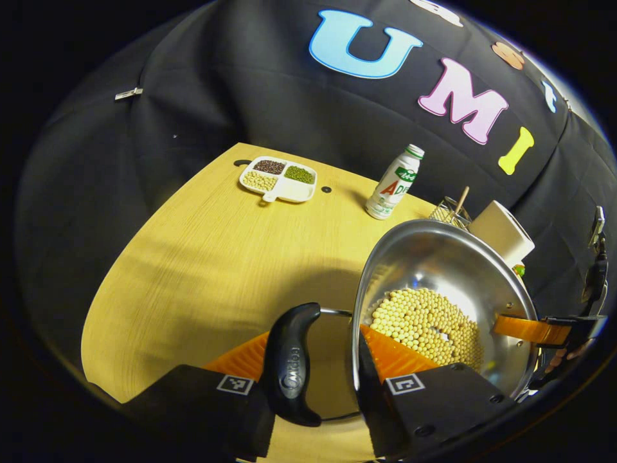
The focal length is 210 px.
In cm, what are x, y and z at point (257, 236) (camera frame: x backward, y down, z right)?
(-32.0, 1.0, -8.1)

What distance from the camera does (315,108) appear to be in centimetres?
55.0

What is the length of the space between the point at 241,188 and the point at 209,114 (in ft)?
1.383

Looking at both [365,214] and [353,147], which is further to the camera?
[353,147]

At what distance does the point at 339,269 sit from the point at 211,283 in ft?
0.632

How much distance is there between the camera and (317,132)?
611 mm

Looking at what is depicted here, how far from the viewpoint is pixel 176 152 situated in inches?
23.62

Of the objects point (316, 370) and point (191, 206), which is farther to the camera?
point (191, 206)

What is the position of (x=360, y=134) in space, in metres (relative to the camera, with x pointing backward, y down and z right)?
(-0.607, -0.375, 0.172)

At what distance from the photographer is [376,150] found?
25.42 inches

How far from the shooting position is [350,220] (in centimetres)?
42.9

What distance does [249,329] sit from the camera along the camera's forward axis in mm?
208

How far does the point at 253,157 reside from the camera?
52.4 cm

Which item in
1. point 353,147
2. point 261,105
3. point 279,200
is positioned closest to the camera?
point 279,200

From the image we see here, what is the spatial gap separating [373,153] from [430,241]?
58.4cm

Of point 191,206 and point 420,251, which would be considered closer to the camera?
point 420,251

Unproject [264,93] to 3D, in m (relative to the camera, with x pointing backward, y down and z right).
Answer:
(-0.499, -0.491, -0.146)

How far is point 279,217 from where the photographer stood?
1.215 ft

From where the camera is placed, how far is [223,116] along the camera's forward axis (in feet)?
1.785

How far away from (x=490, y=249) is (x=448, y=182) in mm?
692

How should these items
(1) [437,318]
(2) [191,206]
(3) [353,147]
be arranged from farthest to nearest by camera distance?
(3) [353,147] → (2) [191,206] → (1) [437,318]

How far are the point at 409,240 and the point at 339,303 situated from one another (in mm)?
150

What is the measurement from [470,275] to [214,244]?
35.4 cm
